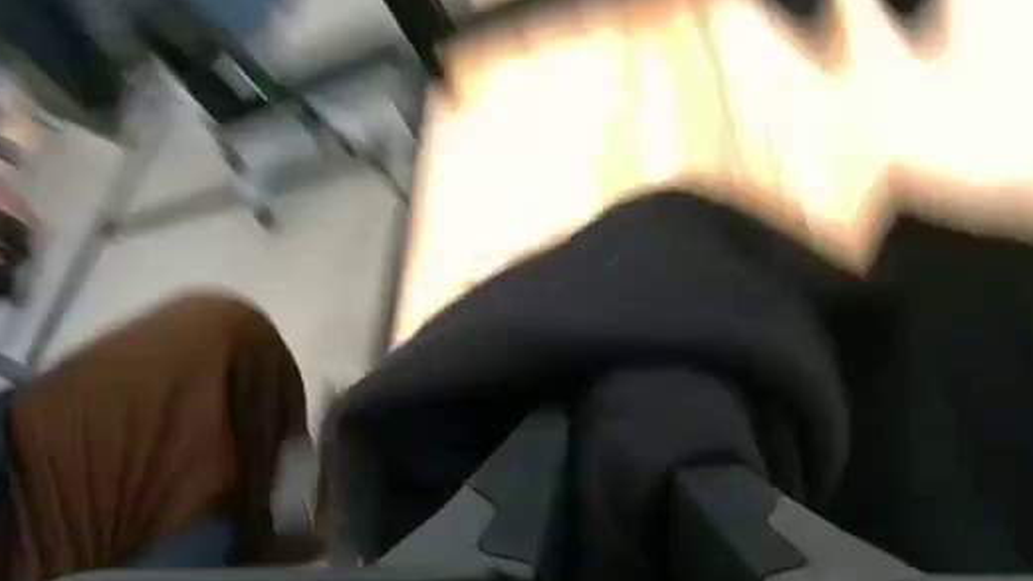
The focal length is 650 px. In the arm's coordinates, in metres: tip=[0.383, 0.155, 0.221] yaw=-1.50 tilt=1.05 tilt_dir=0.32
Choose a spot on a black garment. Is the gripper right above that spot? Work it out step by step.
Black garment: at (637, 425)
Spot straight below the gripper: (604, 435)
Offset right in the image ≈ 0.009 m
Offset up in the image ≈ -0.007 m
Image right, in the arm's axes = (cos(yaw), sin(yaw)) = (cos(-1.50), sin(-1.50)) = (0.071, -0.997)
Image up, in the arm's axes = (-sin(yaw), cos(yaw)) = (0.997, 0.071)
Move = offset right × image right + offset up × image up = 0.009 × (0.071, -0.997) + (-0.007) × (0.997, 0.071) = (-0.006, -0.009) m
Target = tip + move = (0.383, 0.155) + (-0.006, -0.009) = (0.377, 0.146) m
Length of the move = √((-0.006)² + (-0.009)²) = 0.011 m
Lined up (within 0.02 m)? 0.011 < 0.02, so yes
